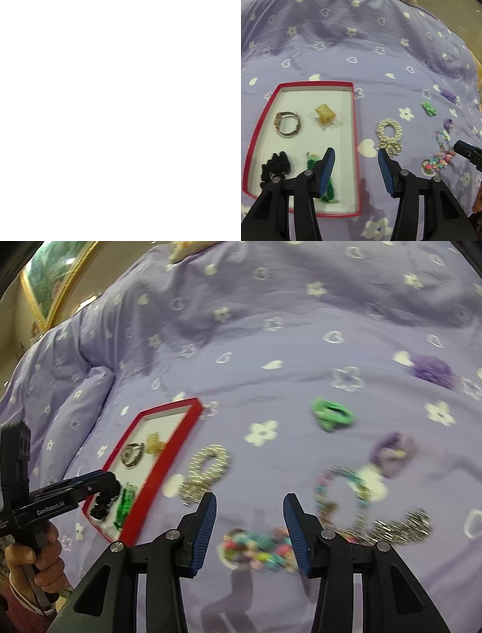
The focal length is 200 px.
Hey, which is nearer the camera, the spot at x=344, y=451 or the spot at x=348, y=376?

The spot at x=344, y=451

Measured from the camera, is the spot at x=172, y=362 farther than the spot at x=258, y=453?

Yes

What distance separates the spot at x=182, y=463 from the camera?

About 28.6 cm

